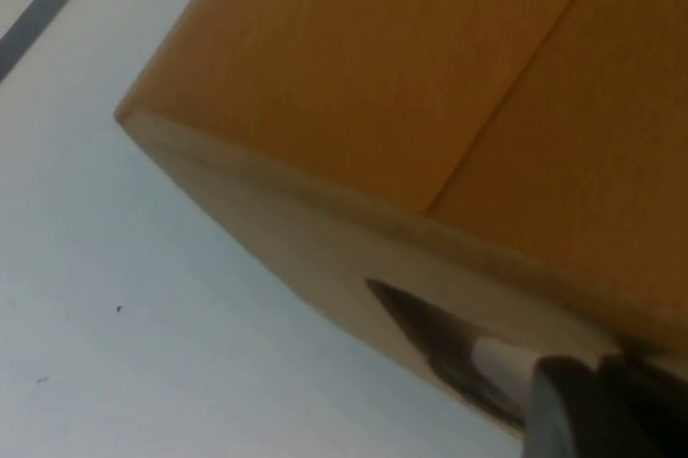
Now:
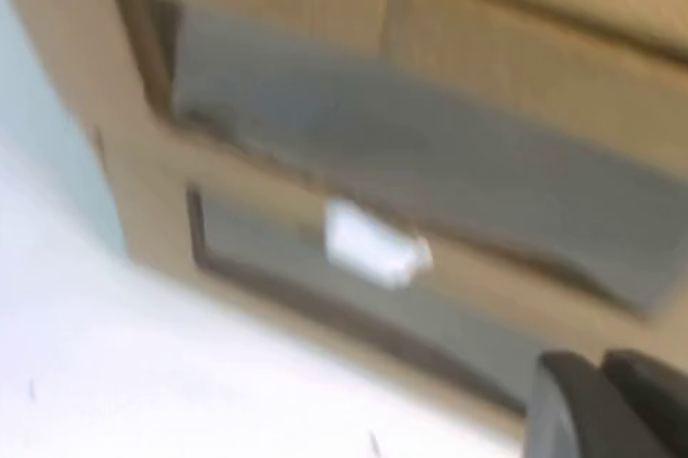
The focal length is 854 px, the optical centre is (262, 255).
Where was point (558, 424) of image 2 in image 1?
on the gripper
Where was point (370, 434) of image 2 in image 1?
out of view
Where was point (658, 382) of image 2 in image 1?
on the gripper
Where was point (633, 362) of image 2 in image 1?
on the gripper
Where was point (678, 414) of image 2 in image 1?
on the gripper
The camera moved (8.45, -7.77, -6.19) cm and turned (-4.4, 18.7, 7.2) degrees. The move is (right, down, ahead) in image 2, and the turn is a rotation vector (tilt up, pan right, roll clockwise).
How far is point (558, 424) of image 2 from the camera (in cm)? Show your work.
Match in image 1: it moves with the camera, so can't triangulate
Depth ≈ 10.2 cm
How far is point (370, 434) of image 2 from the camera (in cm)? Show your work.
Match in image 1: out of view, so can't triangulate
Depth ≈ 39.0 cm
